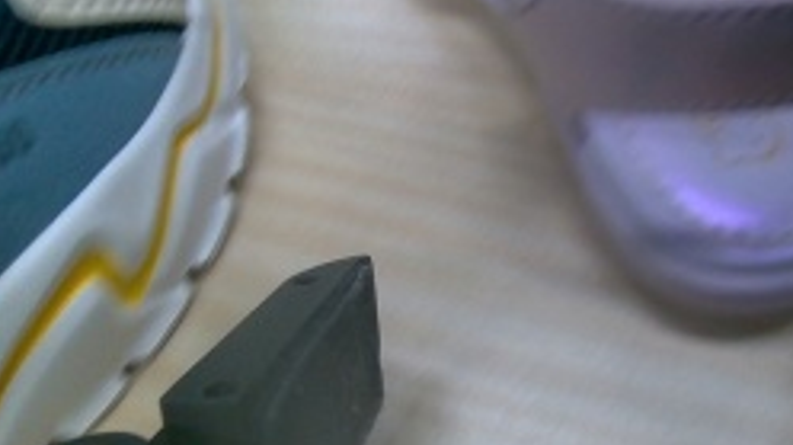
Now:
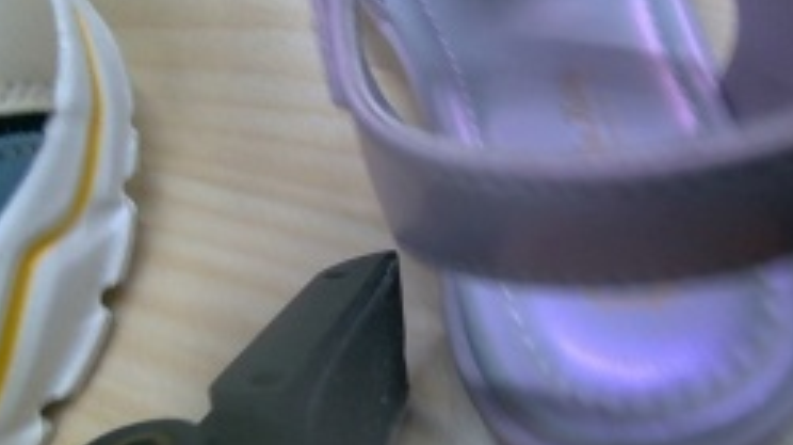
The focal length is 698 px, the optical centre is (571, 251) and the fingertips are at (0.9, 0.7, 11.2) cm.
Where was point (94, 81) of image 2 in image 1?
[214, 1]
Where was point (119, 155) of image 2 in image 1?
[236, 66]
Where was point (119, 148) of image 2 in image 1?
[236, 60]
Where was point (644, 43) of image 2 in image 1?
out of view
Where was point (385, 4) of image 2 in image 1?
out of view
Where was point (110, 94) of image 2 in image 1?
[226, 14]
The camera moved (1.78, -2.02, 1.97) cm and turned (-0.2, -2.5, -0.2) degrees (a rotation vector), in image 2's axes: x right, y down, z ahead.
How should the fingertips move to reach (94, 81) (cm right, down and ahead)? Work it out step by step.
In image 1: (214, 1)
Lens distortion: small
Without the rotation = (214, 1) rotated by (0.2, 2.5, 0.2) degrees = (252, 2)
Parallax in x = 252 - 94 = 158 px
Pixels from centre = 252 - 571 = -319 px
Depth = (focal length · move right - pixels from centre · move ahead) / parallax = (698 · 1.78 - (-319) · 1.97) / 158 = (1242.44 - (-628.43)) / 158 = 1870.87 / 158 = 11.8 cm
Right of the camera = (x - centre x) · depth / focal length = (94 - 571) · 11.8 / 698 = -8.1 cm
Down from the camera = (y - centre y) · depth / focal length = (81 - 251) · 11.8 / 698 = -2.9 cm
From the fingertips = (right, down, depth) - fingertips = (-8.1, -2.9, 11.8) - (0.9, 0.7, 11.2) = (-9.0, -3.6, 0.6) cm
Between the fingers? no
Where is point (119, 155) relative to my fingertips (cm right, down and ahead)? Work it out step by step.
In image 1: (236, 66)
Lens distortion: small
Without the rotation = (236, 66) rotated by (0.2, 2.5, 0.2) degrees = (273, 66)
Parallax in x = 273 - 119 = 154 px
Pixels from centre = 273 - 571 = -298 px
Depth = (focal length · move right - pixels from centre · move ahead) / parallax = (698 · 1.78 - (-298) · 1.97) / 154 = (1242.44 - (-587.06)) / 154 = 1829.5 / 154 = 11.9 cm
Right of the camera = (x - centre x) · depth / focal length = (119 - 571) · 11.9 / 698 = -7.7 cm
Down from the camera = (y - centre y) · depth / focal length = (155 - 251) · 11.9 / 698 = -1.6 cm
From the fingertips = (right, down, depth) - fingertips = (-7.7, -1.6, 11.9) - (0.9, 0.7, 11.2) = (-8.6, -2.3, 0.7) cm
Between the fingers? no
